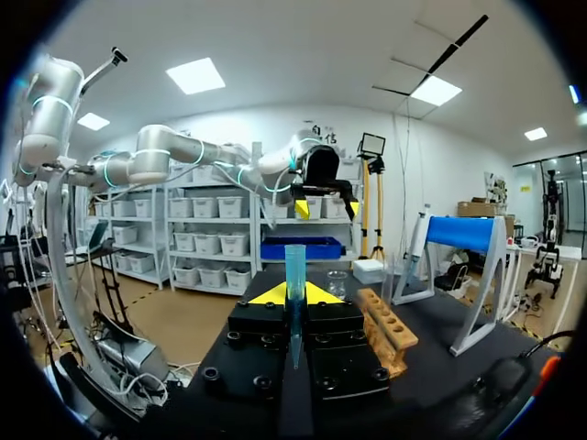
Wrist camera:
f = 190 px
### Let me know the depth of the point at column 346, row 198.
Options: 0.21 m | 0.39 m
0.39 m

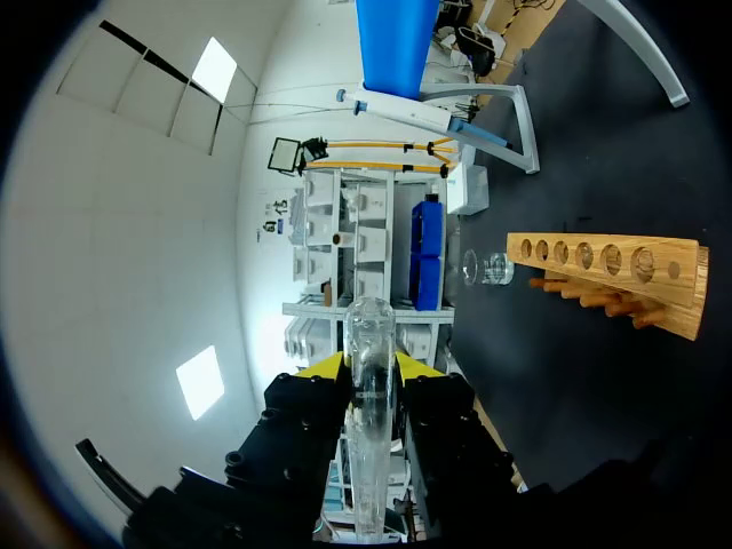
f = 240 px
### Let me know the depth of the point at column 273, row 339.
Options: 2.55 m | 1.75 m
2.55 m

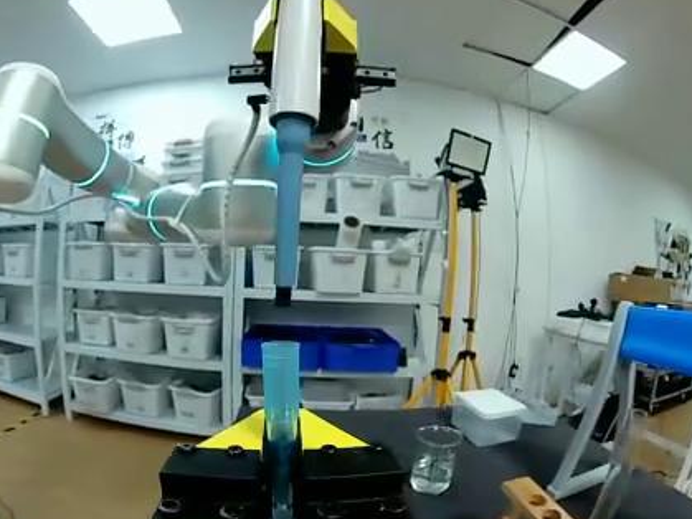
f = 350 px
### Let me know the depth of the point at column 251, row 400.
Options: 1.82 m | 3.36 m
1.82 m

